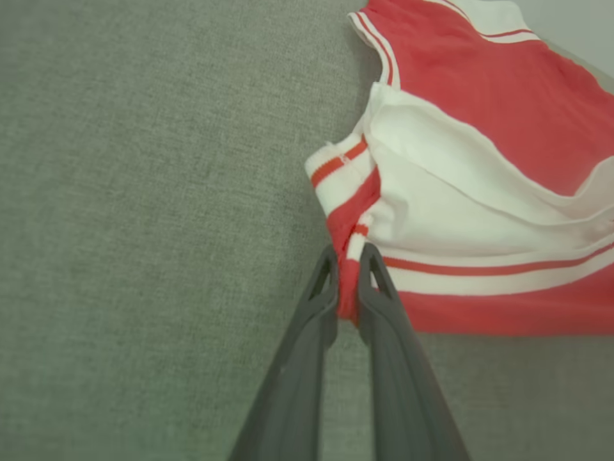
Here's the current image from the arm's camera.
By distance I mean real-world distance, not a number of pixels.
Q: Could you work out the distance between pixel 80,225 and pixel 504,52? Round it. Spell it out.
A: thirty centimetres
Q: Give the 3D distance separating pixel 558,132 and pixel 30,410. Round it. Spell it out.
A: thirty-three centimetres
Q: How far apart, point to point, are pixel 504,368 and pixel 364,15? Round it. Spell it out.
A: twenty-two centimetres
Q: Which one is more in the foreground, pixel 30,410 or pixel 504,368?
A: pixel 30,410
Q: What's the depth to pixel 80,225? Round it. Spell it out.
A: twelve centimetres
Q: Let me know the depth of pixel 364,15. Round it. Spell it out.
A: twenty centimetres
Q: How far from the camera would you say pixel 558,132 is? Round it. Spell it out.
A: twenty-one centimetres
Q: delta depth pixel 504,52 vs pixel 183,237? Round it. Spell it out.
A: eleven centimetres
